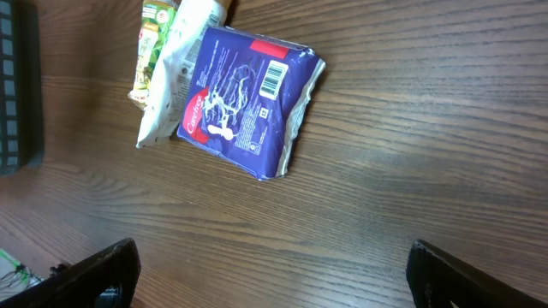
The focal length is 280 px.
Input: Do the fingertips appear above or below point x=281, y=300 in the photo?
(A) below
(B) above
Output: (B)
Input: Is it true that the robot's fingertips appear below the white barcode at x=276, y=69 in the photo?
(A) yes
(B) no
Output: (A)
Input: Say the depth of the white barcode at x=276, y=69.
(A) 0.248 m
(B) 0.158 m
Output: (A)
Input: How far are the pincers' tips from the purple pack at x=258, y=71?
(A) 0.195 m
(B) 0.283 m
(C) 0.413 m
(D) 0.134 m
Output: (A)
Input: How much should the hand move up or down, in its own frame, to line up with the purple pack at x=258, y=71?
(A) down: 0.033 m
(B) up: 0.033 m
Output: (B)
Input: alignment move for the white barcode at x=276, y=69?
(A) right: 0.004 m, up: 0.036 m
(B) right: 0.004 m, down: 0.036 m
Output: (A)
